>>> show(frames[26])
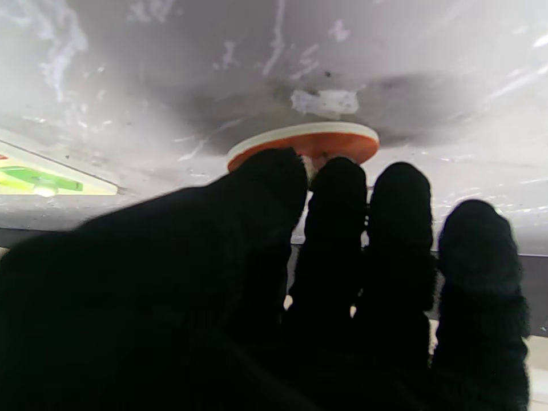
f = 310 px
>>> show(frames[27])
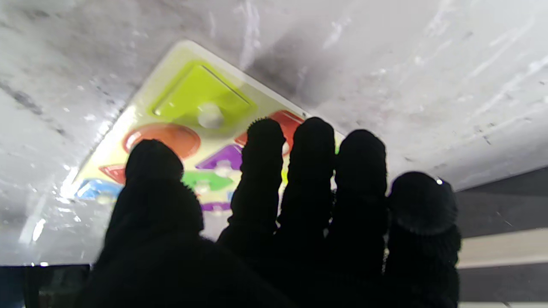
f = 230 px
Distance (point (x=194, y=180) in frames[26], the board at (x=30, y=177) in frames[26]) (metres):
0.11
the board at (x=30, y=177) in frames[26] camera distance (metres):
0.21
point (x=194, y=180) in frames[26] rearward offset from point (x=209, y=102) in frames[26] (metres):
0.09
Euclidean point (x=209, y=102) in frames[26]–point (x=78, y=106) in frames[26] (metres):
0.05
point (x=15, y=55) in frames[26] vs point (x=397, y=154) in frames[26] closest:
point (x=15, y=55) in frames[26]
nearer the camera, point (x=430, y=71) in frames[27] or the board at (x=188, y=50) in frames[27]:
board at (x=188, y=50) in frames[27]
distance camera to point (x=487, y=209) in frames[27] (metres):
0.35
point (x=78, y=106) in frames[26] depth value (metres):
0.12
